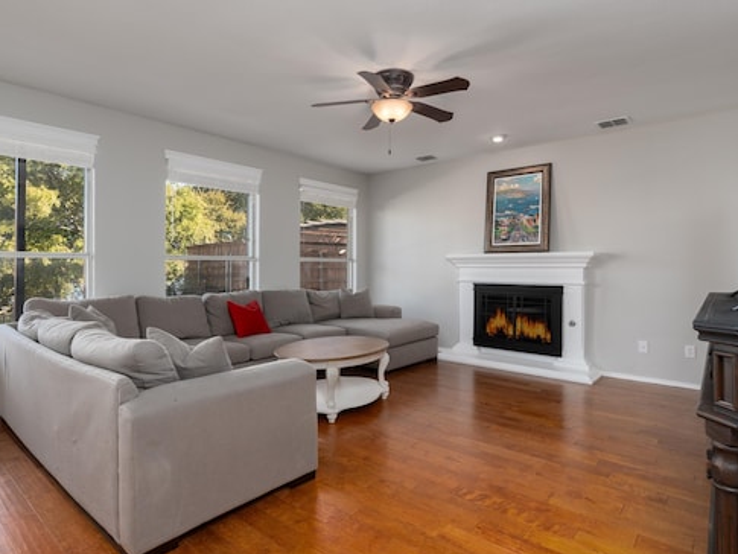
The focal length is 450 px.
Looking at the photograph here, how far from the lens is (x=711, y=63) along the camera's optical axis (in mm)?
3113

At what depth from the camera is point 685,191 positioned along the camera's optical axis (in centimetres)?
434

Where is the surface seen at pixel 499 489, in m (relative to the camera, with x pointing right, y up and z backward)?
(0.68, -1.11, -2.42)

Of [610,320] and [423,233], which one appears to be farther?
[423,233]

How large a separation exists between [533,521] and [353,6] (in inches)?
107

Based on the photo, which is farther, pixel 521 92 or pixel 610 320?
pixel 610 320

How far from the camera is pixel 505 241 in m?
5.33

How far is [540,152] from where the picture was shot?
5149 millimetres

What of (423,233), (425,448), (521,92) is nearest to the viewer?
(425,448)

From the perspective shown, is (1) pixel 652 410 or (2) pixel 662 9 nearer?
(2) pixel 662 9

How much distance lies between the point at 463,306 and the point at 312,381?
346 cm

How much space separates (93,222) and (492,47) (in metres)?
3.54

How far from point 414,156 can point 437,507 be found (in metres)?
4.37

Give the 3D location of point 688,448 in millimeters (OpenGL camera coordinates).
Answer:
(2033, -1088, -2978)

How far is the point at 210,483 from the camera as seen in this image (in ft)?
6.47

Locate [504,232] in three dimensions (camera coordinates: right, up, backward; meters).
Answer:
(1.59, 0.53, -5.35)

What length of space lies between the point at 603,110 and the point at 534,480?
3226mm

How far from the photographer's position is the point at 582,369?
4.66 metres

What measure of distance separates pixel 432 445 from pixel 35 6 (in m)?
3.45

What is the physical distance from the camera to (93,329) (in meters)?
2.34

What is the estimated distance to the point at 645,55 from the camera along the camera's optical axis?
298 centimetres

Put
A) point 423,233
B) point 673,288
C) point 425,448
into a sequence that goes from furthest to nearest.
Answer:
1. point 423,233
2. point 673,288
3. point 425,448

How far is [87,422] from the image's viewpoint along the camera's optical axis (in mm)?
1935
